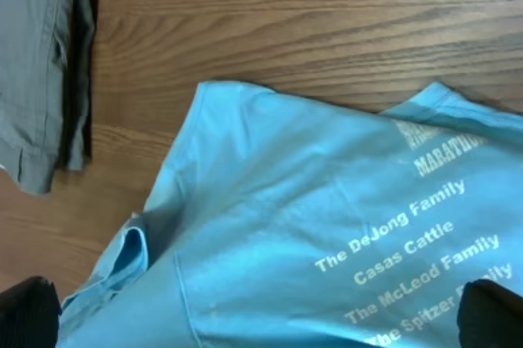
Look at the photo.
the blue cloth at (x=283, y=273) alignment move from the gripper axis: right: 2.0 centimeters / down: 17.6 centimeters
